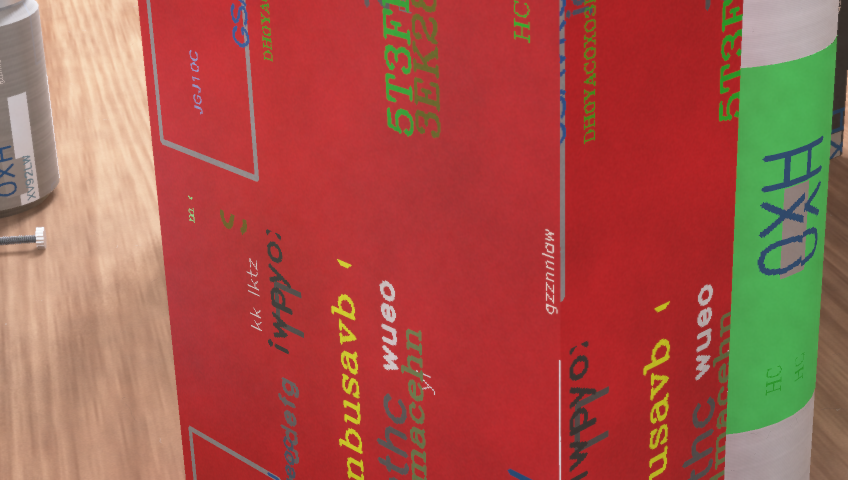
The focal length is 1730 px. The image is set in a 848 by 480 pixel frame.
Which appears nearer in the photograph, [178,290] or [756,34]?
[756,34]

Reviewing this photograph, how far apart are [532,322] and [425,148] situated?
0.05 m

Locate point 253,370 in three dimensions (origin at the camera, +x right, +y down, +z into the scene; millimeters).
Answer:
(-47, 36, 482)

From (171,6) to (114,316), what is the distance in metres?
0.24

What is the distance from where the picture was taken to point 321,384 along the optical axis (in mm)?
459

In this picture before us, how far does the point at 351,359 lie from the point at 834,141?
0.43 m

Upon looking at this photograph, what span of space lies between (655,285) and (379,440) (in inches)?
3.50

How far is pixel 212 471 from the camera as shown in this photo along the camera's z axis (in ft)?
1.69

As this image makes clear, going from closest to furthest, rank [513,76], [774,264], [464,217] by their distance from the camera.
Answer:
1. [513,76]
2. [464,217]
3. [774,264]

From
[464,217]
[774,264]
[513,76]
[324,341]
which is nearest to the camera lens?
[513,76]

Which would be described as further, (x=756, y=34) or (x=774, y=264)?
(x=774, y=264)

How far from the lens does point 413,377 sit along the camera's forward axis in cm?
42.8

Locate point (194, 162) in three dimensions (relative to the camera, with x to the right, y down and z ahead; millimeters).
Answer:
(-63, -21, 474)

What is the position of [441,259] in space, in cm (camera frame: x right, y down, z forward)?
(0.4, 0.5, 40.6)

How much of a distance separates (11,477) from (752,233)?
10.11 inches

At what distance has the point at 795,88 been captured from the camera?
1.524ft

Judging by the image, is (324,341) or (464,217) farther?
(324,341)

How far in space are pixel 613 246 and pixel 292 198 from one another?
0.10 m

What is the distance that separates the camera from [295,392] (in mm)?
470

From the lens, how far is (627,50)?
372mm

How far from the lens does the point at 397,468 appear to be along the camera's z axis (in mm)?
444

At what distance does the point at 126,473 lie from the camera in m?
0.57

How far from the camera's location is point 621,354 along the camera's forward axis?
1.313ft
